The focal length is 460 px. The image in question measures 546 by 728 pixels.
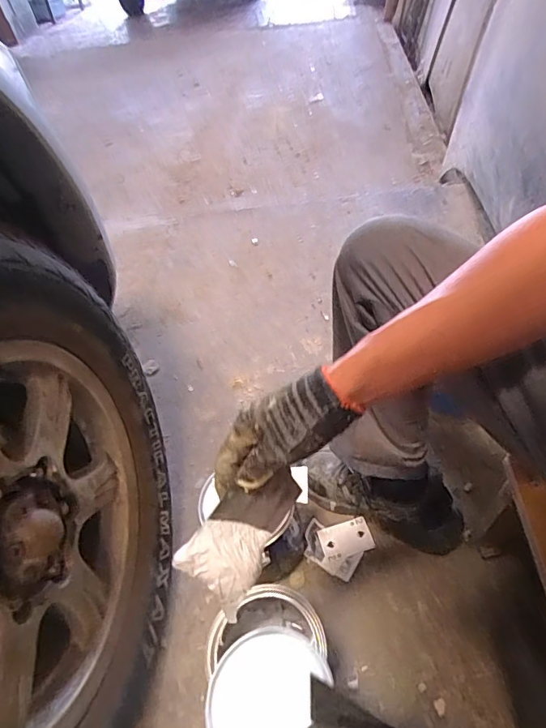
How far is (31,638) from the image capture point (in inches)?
18.45

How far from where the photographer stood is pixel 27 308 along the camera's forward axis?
1.583 feet

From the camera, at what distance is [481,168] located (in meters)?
1.15

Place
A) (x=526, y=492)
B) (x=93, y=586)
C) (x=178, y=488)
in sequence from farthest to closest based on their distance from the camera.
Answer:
(x=178, y=488) → (x=93, y=586) → (x=526, y=492)

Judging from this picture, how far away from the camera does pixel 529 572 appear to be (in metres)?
0.68

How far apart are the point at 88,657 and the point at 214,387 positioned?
1.954ft

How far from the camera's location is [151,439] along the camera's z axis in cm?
75.0

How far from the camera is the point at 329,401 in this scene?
36.9cm

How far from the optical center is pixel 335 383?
371 millimetres

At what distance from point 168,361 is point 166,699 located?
0.70 metres

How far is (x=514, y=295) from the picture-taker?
0.36 meters

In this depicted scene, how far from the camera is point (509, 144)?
0.97 m

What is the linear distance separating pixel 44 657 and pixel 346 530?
470 mm

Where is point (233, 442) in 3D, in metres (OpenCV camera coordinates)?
(-0.035, 0.069, 0.403)

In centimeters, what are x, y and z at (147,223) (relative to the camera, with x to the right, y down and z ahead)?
(-45.3, -50.9, 165.5)

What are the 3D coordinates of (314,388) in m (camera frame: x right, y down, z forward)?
(0.034, 0.020, 0.371)

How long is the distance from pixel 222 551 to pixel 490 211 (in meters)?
1.04

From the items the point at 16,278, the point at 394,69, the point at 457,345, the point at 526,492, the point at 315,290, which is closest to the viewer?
the point at 457,345

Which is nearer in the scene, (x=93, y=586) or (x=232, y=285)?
(x=93, y=586)

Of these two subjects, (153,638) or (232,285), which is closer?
(153,638)

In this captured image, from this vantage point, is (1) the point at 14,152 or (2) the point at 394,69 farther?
(2) the point at 394,69

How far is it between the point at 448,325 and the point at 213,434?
69.2cm

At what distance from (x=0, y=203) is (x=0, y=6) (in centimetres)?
204.0
